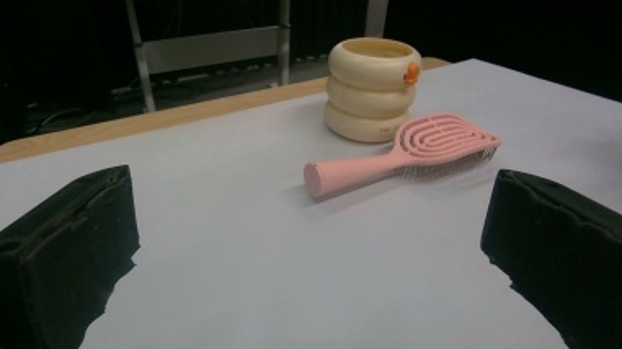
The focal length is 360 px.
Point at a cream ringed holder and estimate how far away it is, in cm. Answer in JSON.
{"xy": [371, 88], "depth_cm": 37.4}
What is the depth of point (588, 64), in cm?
81.2
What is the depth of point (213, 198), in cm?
32.9
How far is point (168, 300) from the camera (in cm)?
23.8
